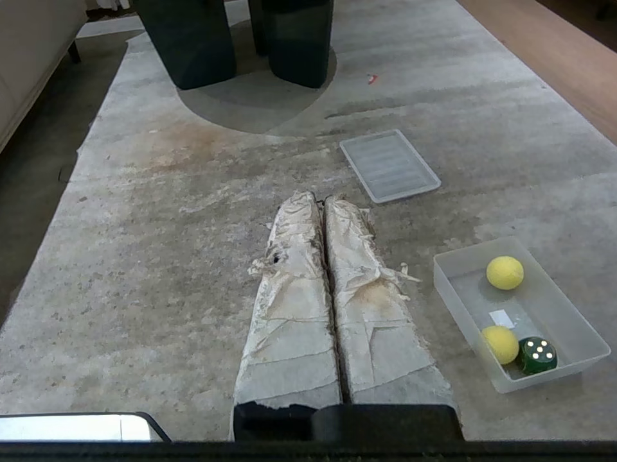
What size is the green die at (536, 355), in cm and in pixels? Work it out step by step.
Actual size ≈ 5.6 cm
Edges: (531, 337), (541, 371)
Size in pixels = √((541 − 531)² + (371 − 337)²) = 35 px
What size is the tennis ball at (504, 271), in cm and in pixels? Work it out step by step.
Actual size ≈ 6.5 cm
Edges: (504, 256), (504, 289)
Size in pixels = 289 − 256 = 33 px
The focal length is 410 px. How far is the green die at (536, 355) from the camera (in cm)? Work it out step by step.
Depth = focal length × actual size ÷ size in pixels = 410 × 5.6 ÷ 35 = 65.6 cm
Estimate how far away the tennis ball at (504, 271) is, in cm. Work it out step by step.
Depth = focal length × actual size ÷ size in pixels = 410 × 6.5 ÷ 33 = 80.8 cm
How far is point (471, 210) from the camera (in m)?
0.977
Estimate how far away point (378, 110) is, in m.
1.310
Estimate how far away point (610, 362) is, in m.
0.702
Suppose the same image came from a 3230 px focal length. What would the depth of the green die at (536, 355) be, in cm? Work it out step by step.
Depth = focal length × actual size ÷ size in pixels = 3230 × 5.6 ÷ 35 = 516.8 cm
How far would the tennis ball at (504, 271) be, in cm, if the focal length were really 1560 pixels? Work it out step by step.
Depth = focal length × actual size ÷ size in pixels = 1560 × 6.5 ÷ 33 = 307.3 cm
